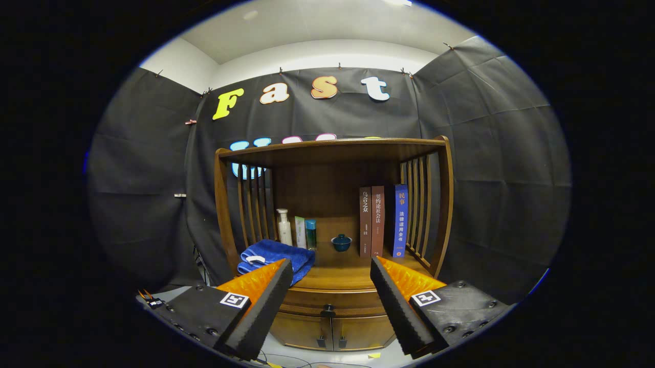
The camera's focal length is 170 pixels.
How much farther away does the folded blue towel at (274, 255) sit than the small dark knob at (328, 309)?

roughly 4.3 in

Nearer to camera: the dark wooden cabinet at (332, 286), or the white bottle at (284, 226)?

the dark wooden cabinet

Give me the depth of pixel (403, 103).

roughly 39.0 in

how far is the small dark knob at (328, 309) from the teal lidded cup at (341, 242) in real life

roughly 11.1 in

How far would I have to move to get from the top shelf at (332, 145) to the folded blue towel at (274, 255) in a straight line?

roughly 14.6 in

